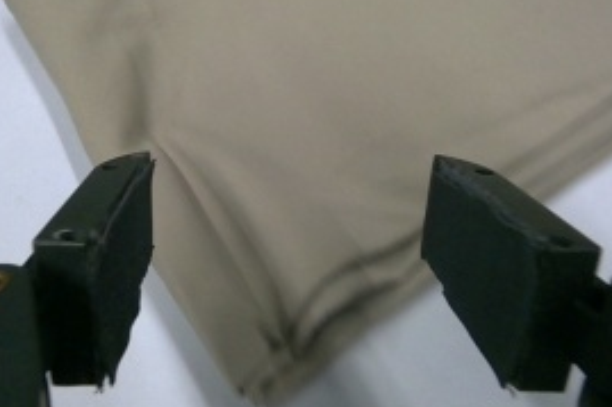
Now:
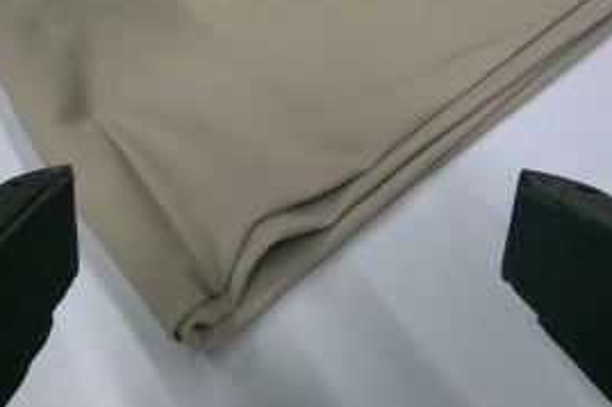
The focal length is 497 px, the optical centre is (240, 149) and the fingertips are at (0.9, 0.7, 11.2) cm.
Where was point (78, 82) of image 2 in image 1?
[139, 97]
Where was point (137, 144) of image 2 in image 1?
[198, 170]
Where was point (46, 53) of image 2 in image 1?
[107, 61]
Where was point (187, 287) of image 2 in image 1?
[253, 340]
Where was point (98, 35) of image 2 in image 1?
[161, 46]
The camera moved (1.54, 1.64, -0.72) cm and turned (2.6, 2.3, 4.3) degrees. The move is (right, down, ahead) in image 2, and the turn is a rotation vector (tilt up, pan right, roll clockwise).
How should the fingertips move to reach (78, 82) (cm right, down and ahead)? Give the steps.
In image 1: (139, 97)
Lens distortion: small
With the camera's turn undone = (139, 97) rotated by (-2.6, -2.3, -4.3) degrees = (116, 128)
Shift in y = 128 − 82 = 46 px
Pixels from centre = 128 − 149 = -21 px
Depth = (focal length × move down − pixels from centre × move ahead) ÷ shift = (497 × 1.64 − (-21) × (-0.72)) ÷ 46 = (815.08 − 15.12) ÷ 46 = 799.96 ÷ 46 = 17.4 cm
Right of the camera = (x − centre x) × depth ÷ focal length = (78 − 240) × 17.4 ÷ 497 = -5.7 cm
Down from the camera = (y − centre y) × depth ÷ focal length = (82 − 149) × 17.4 ÷ 497 = -2.3 cm
Offset = (right, down, depth) − fingertips = (-5.7, -2.3, 17.4) − (0.9, 0.7, 11.2) = (-6.6, -3.0, 6.2) cm
Between the fingers? no
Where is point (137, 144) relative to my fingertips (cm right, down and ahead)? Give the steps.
In image 1: (198, 170)
Lens distortion: small
With the camera's turn undone = (198, 170) rotated by (-2.6, -2.3, -4.3) degrees = (180, 197)
Shift in y = 197 − 144 = 53 px
Pixels from centre = 197 − 149 = 48 px
Depth = (focal length × move down − pixels from centre × move ahead) ÷ shift = (497 × 1.64 − 48 × (-0.72)) ÷ 53 = (815.08 − (-34.56)) ÷ 53 = 849.64 ÷ 53 = 16.0 cm
Right of the camera = (x − centre x) × depth ÷ focal length = (137 − 240) × 16.0 ÷ 497 = -3.3 cm
Down from the camera = (y − centre y) × depth ÷ focal length = (144 − 149) × 16.0 ÷ 497 = -0.2 cm
Offset = (right, down, depth) − fingertips = (-3.3, -0.2, 16.0) − (0.9, 0.7, 11.2) = (-4.2, -0.9, 4.8) cm
Between the fingers? no
